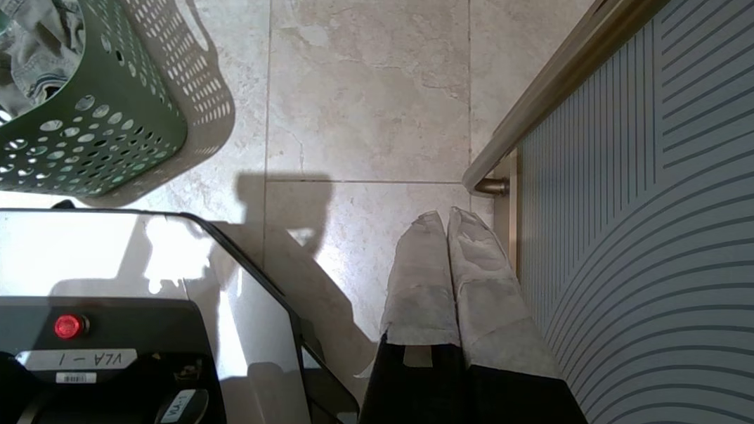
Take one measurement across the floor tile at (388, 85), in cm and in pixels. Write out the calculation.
True span ~ 32.1 cm
Endpoints: (270, 85), (467, 85)
Apparent span = 467 - 270 = 197 px
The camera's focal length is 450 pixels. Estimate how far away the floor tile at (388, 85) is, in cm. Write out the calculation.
Distance from the camera = focal length * true span / apparent span = 450 * 32.1 / 197 = 73.3 cm
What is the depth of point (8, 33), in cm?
68.6
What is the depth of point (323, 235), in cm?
72.1
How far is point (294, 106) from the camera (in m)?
0.730
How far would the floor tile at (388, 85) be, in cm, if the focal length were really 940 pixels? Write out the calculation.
Distance from the camera = focal length * true span / apparent span = 940 * 32.1 / 197 = 153.2 cm
